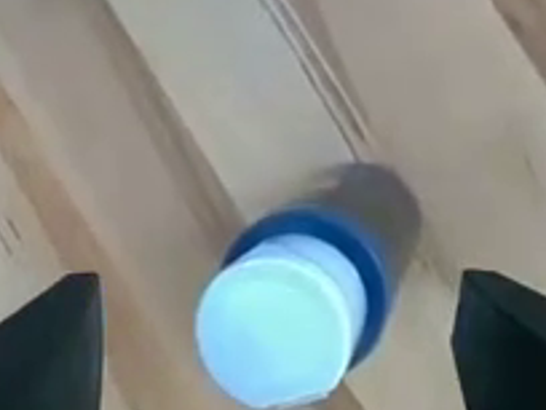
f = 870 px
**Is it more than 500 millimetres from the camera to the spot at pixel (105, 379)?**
nope

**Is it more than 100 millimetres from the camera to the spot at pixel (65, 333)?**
nope

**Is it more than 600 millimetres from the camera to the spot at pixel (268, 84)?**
nope

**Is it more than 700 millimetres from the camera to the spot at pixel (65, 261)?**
nope

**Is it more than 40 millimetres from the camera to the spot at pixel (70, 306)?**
yep

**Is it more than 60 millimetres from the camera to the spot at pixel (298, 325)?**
yep

